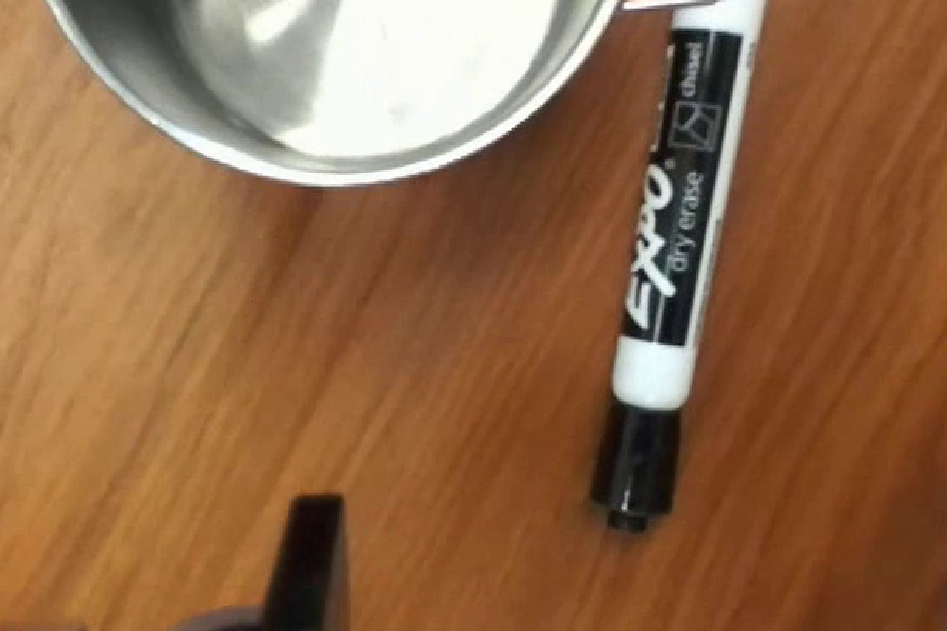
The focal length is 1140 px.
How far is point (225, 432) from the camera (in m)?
0.254
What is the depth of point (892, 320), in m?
0.248
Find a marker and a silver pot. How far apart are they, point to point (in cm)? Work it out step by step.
Marker: at (690, 198), depth ≈ 23.0 cm
Silver pot: at (386, 73), depth ≈ 23.5 cm
Difference in the image plane ≈ 6.8 cm
Depth difference = 23.5 − 23.0 = 0.5 cm
Total distance = √(difference in the image plane² + depth difference²) = √(6.8² + 0.5²) = 6.8 cm
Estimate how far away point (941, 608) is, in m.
0.261
